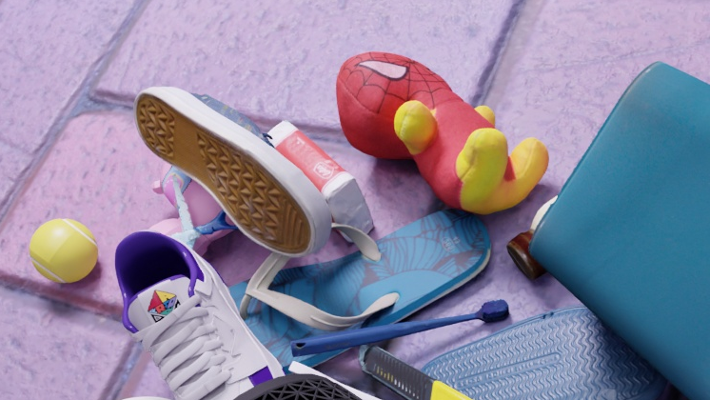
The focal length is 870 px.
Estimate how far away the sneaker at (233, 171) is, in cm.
78.6
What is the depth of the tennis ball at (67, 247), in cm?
88.7
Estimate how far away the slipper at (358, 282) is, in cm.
78.3
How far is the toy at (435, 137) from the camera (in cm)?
80.2
